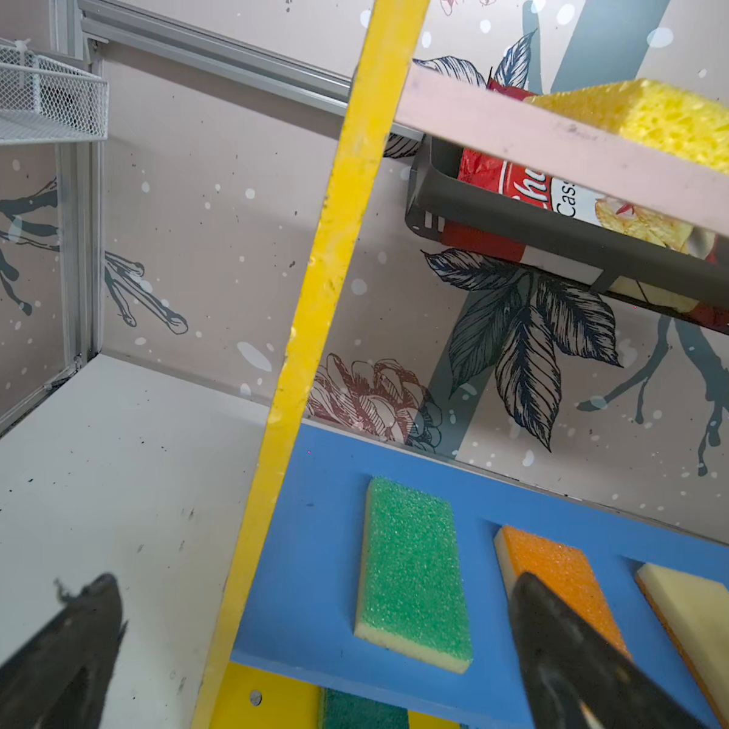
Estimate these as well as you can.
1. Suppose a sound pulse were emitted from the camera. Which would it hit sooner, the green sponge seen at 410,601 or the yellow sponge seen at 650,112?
the yellow sponge
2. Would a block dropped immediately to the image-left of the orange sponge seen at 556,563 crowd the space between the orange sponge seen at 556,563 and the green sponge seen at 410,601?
yes
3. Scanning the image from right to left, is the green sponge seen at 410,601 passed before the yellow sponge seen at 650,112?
no
